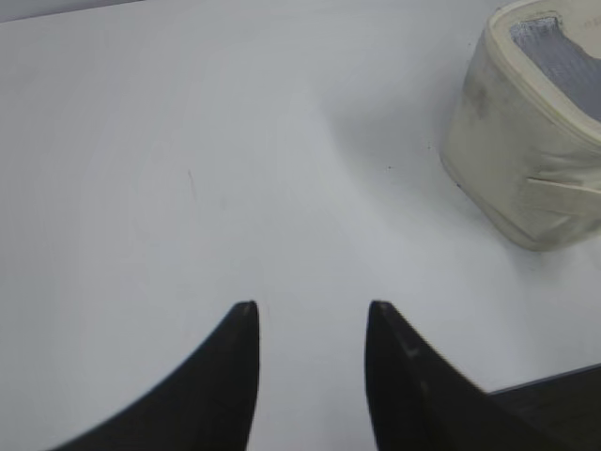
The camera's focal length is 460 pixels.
Question for the scene: gripper goes 0.3 m ahead in its facing direction — is the bag at 526,141 still beyond it?
A) No
B) Yes
Answer: A
Say the move that gets the fingers lined up with the bag at 526,141.
A) left by 0.153 m; up by 0.004 m
B) right by 0.153 m; up by 0.004 m
Answer: B
